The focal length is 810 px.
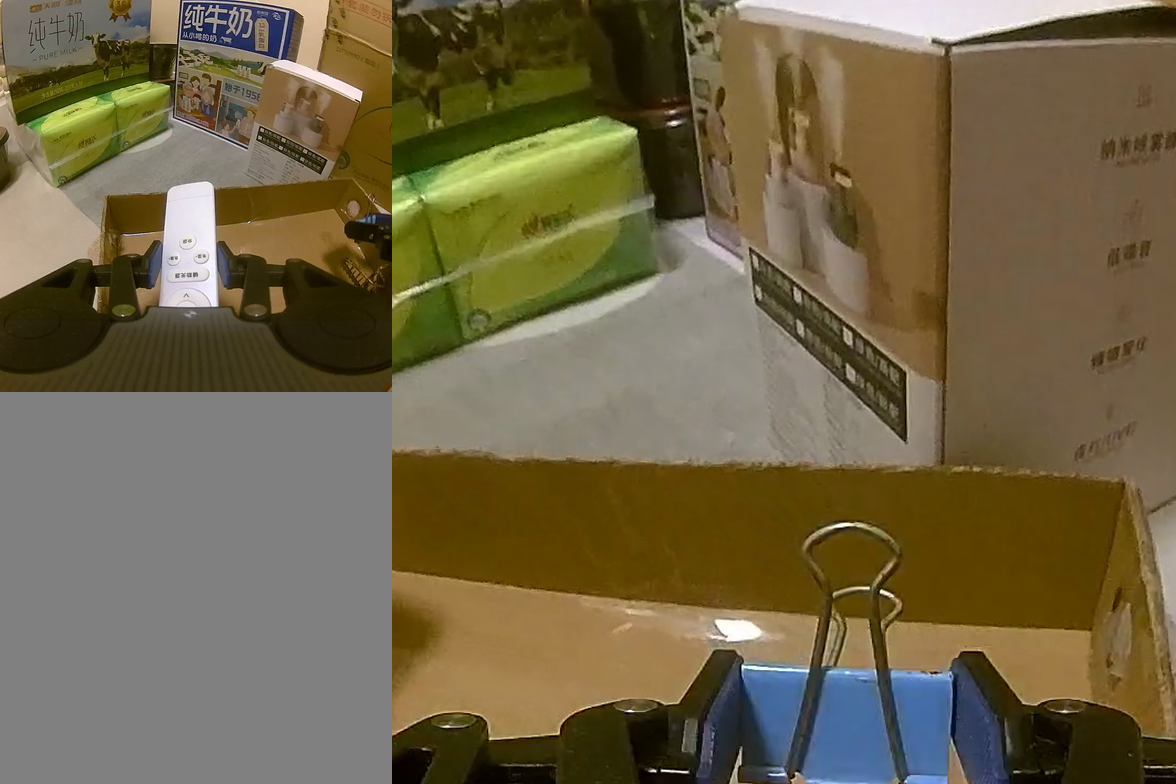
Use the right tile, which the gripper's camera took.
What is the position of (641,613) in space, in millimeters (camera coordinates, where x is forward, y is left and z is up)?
(271, 49, -74)

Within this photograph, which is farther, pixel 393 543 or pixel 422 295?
pixel 422 295

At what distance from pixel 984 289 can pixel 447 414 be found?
0.297 meters

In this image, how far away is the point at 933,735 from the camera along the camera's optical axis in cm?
12.0

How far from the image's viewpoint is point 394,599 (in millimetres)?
285

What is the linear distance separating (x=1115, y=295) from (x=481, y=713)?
0.770 ft

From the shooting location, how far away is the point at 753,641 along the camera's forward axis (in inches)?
10.13

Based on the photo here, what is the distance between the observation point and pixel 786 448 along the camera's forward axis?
0.335 metres

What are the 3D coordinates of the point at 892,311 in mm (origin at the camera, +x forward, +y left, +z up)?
(218, -28, 22)

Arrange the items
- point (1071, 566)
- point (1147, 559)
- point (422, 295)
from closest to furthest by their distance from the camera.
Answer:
1. point (1147, 559)
2. point (1071, 566)
3. point (422, 295)

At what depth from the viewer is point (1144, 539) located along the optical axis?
19.0 centimetres

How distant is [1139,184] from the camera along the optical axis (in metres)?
0.209

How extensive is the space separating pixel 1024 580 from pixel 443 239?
1.153 ft

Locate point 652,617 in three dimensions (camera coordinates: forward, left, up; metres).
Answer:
(0.269, 0.045, -0.075)

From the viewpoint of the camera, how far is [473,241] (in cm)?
43.5

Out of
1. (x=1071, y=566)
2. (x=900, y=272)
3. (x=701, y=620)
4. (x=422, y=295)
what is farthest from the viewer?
(x=422, y=295)

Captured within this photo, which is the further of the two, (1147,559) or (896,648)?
(896,648)

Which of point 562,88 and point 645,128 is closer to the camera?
point 562,88

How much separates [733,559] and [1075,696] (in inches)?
4.48

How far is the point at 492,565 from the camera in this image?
0.924ft

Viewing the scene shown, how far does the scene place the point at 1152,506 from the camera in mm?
288

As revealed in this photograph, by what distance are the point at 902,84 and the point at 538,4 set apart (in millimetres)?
357

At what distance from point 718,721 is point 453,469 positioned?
184 millimetres
